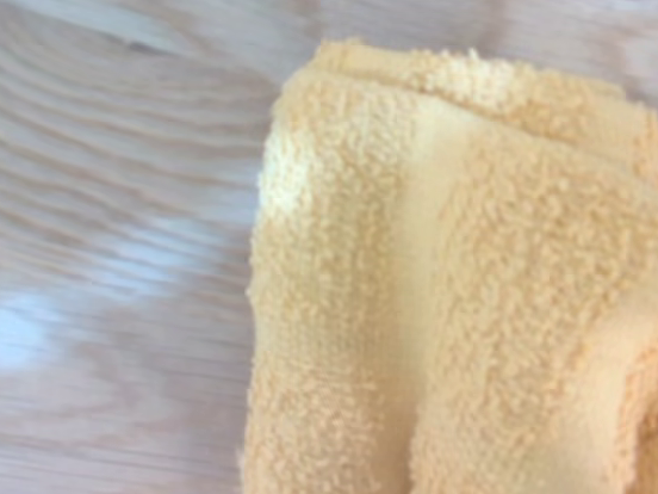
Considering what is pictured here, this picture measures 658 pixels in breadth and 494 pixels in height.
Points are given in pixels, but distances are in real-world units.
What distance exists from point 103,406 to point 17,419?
17 millimetres

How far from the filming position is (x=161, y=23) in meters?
0.15

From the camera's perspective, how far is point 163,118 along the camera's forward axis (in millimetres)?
152

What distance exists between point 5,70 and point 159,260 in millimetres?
50

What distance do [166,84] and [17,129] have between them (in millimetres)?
32

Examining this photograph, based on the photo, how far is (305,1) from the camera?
0.518 ft

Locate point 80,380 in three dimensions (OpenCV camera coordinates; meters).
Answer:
(-0.051, 0.028, 0.149)

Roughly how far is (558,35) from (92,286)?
4.61 inches

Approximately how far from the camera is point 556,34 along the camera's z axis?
16.5 cm

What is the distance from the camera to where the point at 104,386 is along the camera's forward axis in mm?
149

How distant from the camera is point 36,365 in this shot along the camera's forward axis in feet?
0.48

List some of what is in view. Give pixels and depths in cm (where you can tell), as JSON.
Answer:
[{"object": "counter", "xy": [95, 267], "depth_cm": 15.0}, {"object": "towel", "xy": [439, 326]}]

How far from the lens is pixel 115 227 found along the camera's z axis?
150 millimetres

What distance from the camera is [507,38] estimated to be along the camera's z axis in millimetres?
163

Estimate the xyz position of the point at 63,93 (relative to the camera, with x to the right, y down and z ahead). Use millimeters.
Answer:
(-55, -32, 150)
